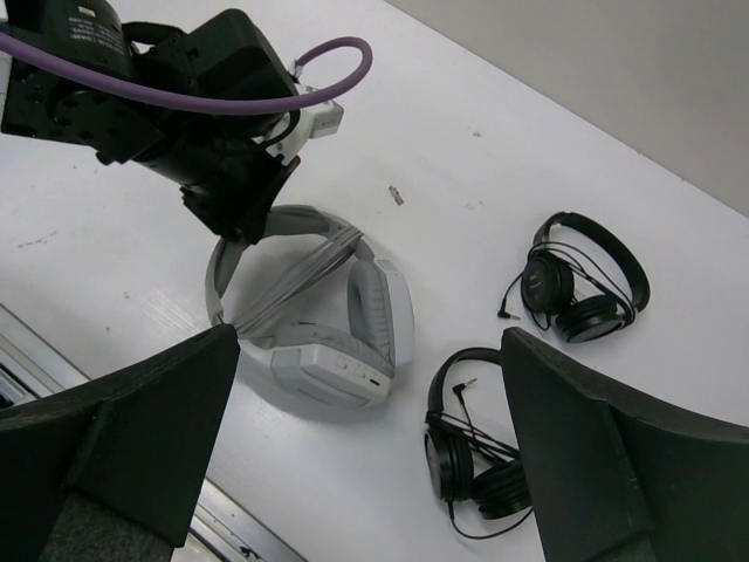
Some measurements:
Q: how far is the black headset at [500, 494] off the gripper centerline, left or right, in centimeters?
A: Roughly 10.9cm right for the black headset at [500, 494].
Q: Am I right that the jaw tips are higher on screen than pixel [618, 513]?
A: Yes.
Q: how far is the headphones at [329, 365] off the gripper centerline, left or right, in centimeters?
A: Roughly 4.1cm left for the headphones at [329, 365].
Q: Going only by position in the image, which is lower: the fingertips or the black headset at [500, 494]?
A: The black headset at [500, 494] is lower in the image.
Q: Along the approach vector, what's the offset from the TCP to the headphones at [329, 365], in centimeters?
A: About 10.8cm.
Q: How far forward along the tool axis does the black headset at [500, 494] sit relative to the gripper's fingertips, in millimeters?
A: I'd say 35mm.
